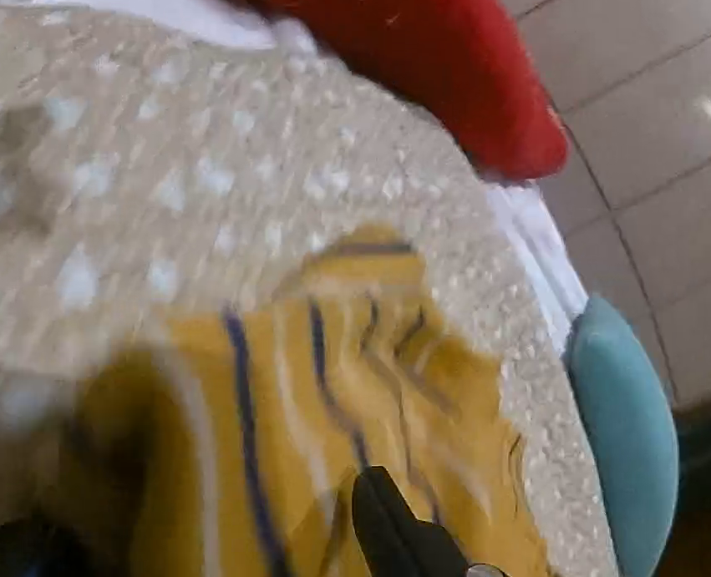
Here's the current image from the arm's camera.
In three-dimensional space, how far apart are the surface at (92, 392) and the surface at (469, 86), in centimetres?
48.1cm.
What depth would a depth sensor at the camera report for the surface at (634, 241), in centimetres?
192.2cm.
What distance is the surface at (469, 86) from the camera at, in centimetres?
47.7cm.
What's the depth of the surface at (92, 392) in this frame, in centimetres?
8.7cm.
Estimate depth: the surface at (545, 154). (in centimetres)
83.1cm.
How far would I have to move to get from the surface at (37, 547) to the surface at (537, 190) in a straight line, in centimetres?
136.6cm.
